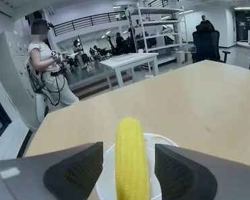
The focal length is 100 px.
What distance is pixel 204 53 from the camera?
1.48 meters

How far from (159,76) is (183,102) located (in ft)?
0.76

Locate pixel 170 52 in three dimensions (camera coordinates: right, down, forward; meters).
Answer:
(1.815, -1.895, 3.627)

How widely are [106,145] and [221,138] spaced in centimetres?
24.9

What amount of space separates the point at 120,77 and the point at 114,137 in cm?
89.0

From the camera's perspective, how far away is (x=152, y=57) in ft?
3.63

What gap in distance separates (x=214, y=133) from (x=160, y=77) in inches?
13.98

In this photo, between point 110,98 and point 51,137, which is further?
point 110,98

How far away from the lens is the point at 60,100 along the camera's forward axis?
120.3 cm

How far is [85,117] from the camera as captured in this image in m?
0.35

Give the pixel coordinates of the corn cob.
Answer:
[132, 167]

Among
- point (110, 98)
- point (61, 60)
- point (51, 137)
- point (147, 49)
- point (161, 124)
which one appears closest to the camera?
point (161, 124)

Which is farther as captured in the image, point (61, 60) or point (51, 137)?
point (61, 60)

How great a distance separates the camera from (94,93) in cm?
235.3

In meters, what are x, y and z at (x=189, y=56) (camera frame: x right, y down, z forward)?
(2.279, -1.507, 3.016)

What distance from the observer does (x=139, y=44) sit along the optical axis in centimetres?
333.2

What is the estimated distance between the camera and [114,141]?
23.1 centimetres

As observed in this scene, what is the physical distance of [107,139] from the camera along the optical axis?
23.9 centimetres
